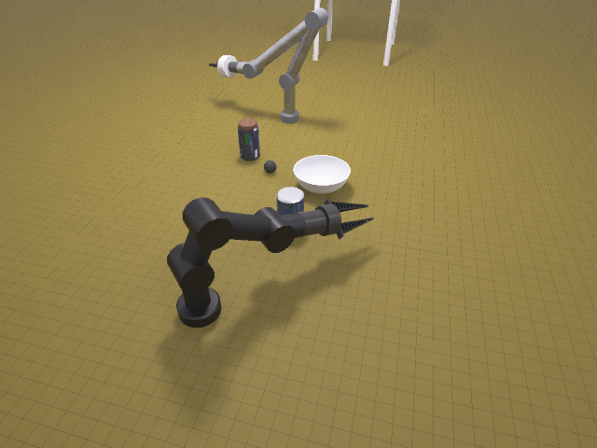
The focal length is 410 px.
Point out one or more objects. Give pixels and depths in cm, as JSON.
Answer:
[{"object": "bowl", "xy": [322, 174], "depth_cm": 136.2}, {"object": "jar", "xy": [248, 139], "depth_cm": 138.8}]

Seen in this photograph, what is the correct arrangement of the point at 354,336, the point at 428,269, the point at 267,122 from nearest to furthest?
1. the point at 354,336
2. the point at 428,269
3. the point at 267,122

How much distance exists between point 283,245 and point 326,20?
0.899m

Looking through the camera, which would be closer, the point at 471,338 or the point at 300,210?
the point at 471,338

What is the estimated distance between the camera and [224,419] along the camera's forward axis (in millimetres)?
742

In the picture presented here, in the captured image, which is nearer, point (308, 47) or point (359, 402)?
point (359, 402)

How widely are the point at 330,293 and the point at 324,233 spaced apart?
0.143 metres

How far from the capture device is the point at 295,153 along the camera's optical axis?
1489 mm

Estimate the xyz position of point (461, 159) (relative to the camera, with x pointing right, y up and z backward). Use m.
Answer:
(0.563, 0.224, -1.459)

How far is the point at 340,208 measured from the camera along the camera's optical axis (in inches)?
40.88

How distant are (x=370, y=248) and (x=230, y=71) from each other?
1.006 meters

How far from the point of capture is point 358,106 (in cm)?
180.1

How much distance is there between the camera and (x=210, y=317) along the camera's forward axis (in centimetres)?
88.8

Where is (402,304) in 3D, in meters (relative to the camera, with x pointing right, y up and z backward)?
(0.237, -0.185, -0.954)

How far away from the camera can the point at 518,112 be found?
1.752 metres

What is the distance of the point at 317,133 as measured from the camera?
1.606 metres

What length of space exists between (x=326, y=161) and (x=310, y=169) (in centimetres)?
5.9

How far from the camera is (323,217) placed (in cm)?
97.9
